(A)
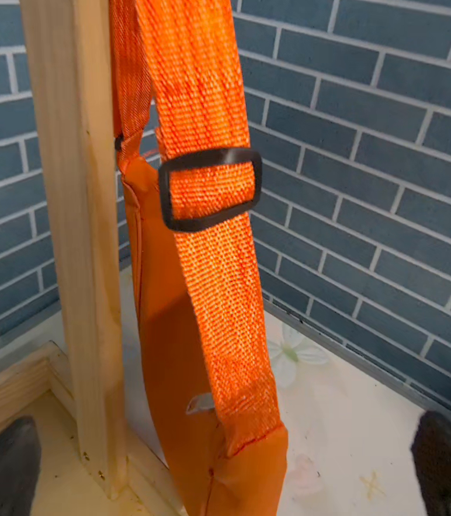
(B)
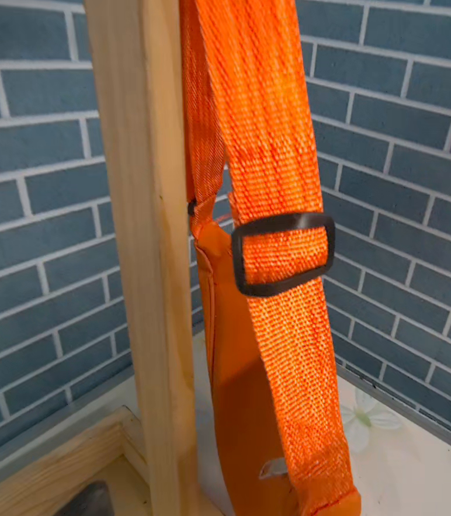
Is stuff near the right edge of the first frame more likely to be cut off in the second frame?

yes

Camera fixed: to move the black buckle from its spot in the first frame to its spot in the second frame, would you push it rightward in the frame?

yes

